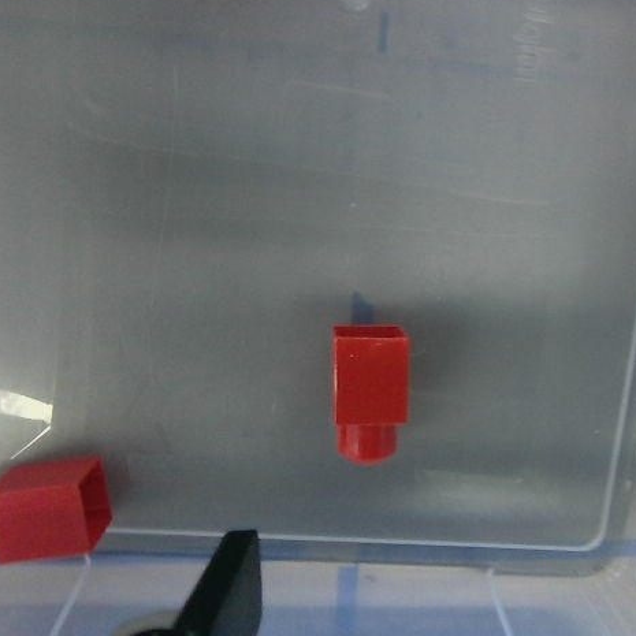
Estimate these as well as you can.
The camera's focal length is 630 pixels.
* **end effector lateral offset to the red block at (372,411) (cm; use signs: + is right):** -2.7
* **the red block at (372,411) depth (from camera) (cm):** 26.1
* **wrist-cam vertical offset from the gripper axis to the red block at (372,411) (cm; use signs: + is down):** -0.5
